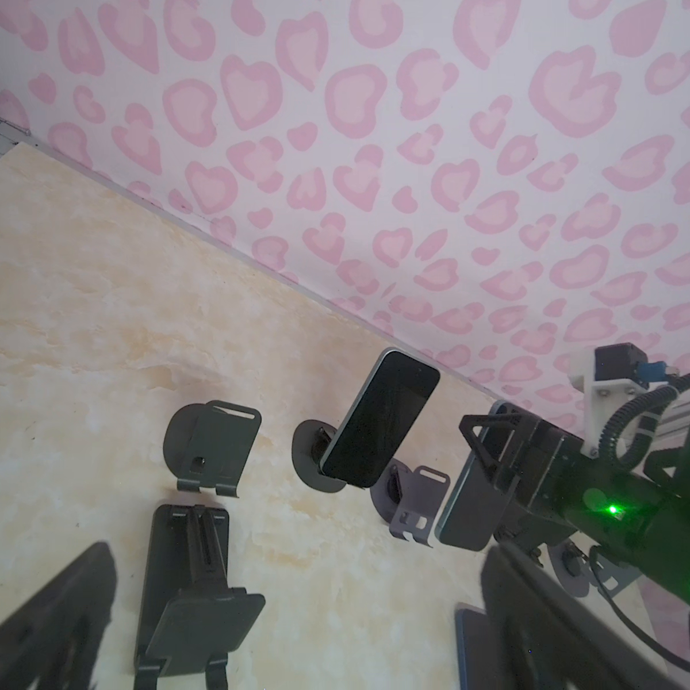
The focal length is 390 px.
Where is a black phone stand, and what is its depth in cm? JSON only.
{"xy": [199, 614], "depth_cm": 26.1}
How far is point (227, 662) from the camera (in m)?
0.327
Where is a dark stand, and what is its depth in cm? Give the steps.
Pixel: (211, 432)
Edges: (196, 491), (220, 401)
Size in pixels = √((220 − 196)² + (491 − 401)²) = 93 px
Physical size ≈ 8.6 cm
Depth = focal length × physical size / size in pixels = 390 × 8.6 / 93 = 36.1 cm
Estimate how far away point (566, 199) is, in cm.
48.6
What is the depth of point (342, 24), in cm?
39.5
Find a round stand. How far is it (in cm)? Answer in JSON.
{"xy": [307, 449], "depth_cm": 46.4}
